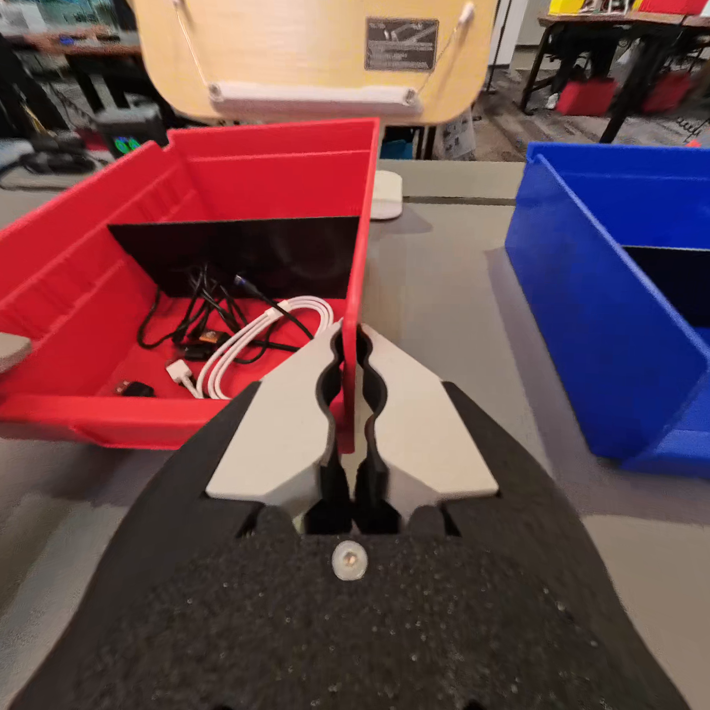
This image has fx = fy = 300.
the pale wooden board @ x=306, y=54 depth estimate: 30 centimetres
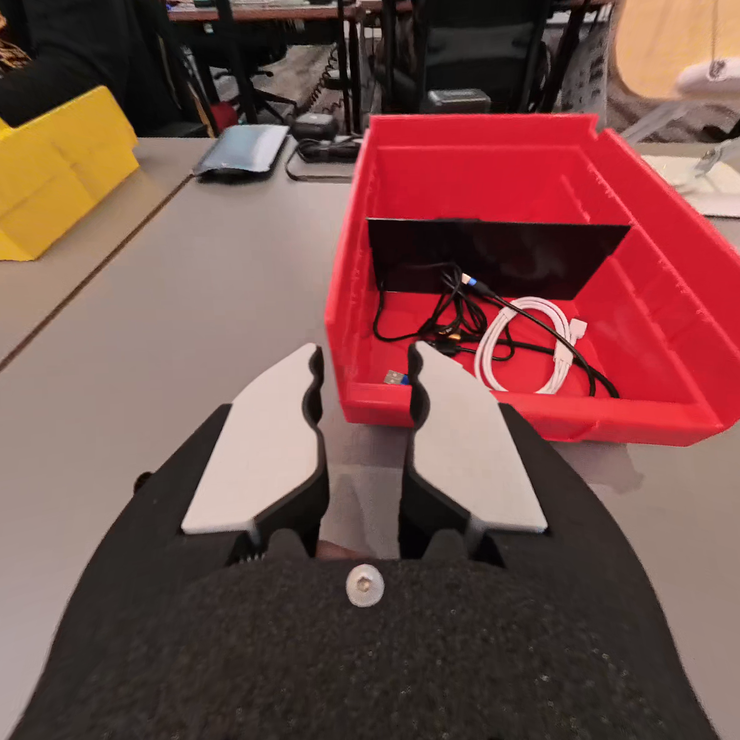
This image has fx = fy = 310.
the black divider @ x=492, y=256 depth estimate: 26 centimetres
